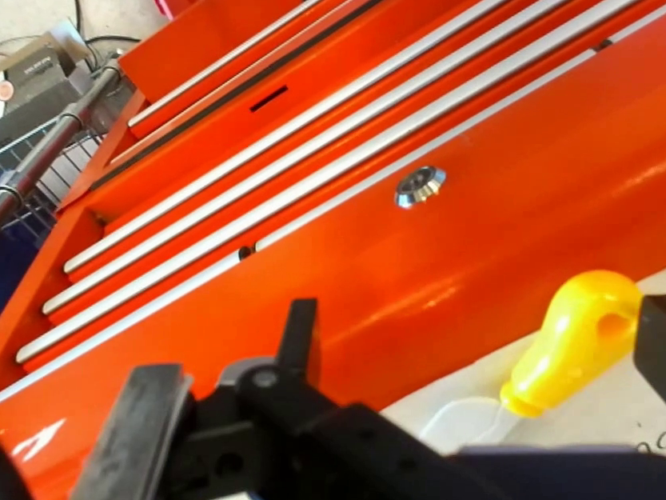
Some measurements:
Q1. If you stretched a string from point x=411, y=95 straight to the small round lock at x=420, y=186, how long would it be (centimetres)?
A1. 13.1 centimetres

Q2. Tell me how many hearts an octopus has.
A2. An octopus has three hearts.

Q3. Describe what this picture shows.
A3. A black gripper is held in front of a glossy orange-red metal cabinet with silver strips along its drawers, and a bulbous yellow object lies near it on a pale surface.

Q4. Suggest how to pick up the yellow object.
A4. Grip its rounded yellow body gently from both sides, and keep the thin white loop from snagging.

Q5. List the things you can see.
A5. There is an orange-red metal cabinet with a round lock, a yellow plastic object with a thin white loop, a wire basket, a metal tube and a black gripper.

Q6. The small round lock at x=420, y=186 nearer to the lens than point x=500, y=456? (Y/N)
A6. N

